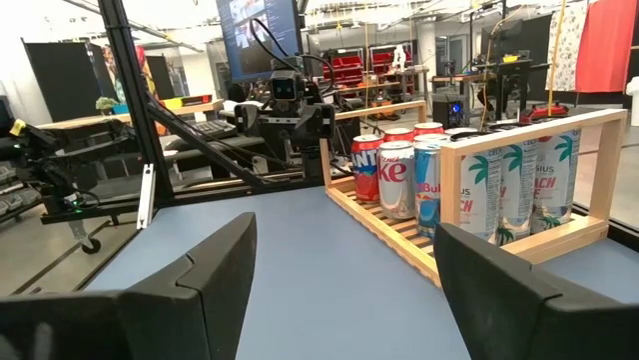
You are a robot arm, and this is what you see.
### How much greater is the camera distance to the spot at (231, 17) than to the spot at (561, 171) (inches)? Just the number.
42.9

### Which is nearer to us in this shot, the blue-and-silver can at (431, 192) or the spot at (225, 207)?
blue-and-silver can at (431, 192)

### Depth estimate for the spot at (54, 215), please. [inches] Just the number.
28.6

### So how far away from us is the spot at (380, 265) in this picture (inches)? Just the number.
16.8

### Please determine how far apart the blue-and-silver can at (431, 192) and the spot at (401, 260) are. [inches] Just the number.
3.9

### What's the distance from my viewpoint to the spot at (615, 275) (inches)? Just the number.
14.0

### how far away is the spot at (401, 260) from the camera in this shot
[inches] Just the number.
17.0

